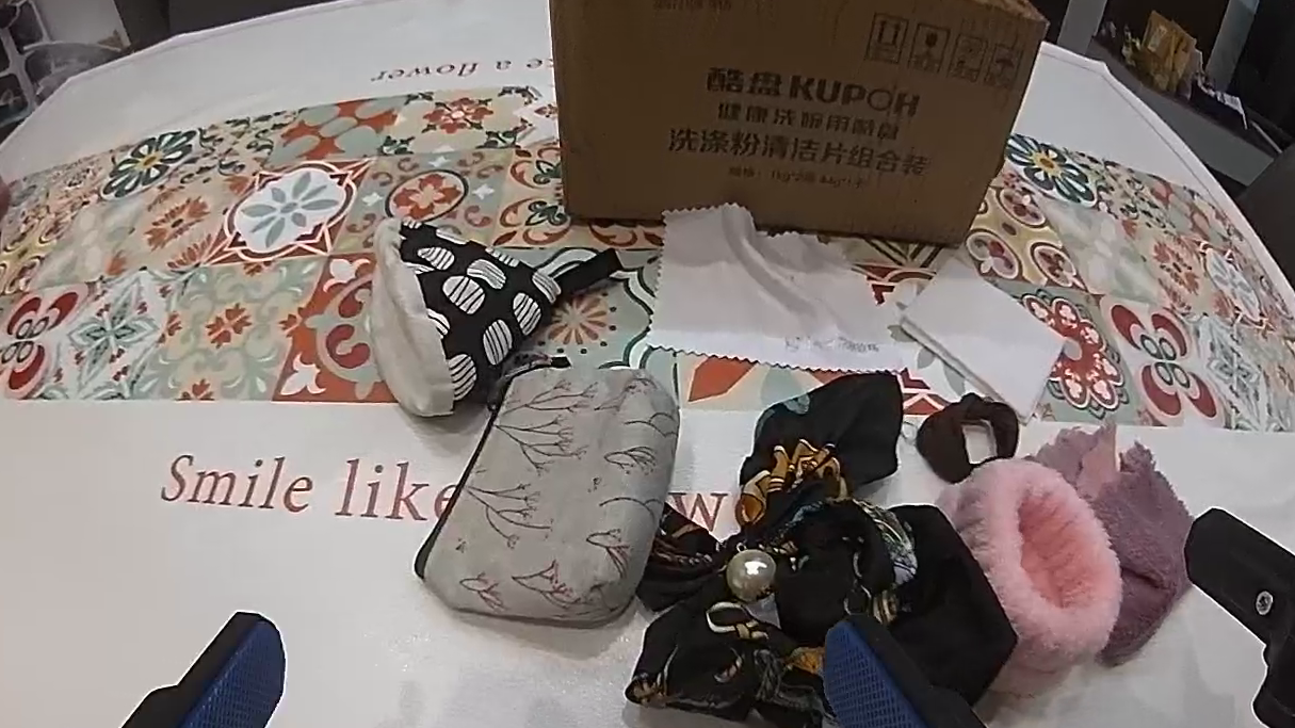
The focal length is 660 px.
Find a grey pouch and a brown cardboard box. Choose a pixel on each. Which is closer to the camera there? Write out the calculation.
Grey pouch: pixel (546, 533), depth ~ 21.4 cm
Brown cardboard box: pixel (812, 70), depth ~ 24.6 cm
Depths: 21.4 < 24.6
Closer to the camera: grey pouch
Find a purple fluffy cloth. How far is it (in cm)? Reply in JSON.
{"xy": [1114, 495], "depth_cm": 19.6}
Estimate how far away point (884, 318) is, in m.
0.293
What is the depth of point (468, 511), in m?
0.241
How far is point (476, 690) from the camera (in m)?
0.214
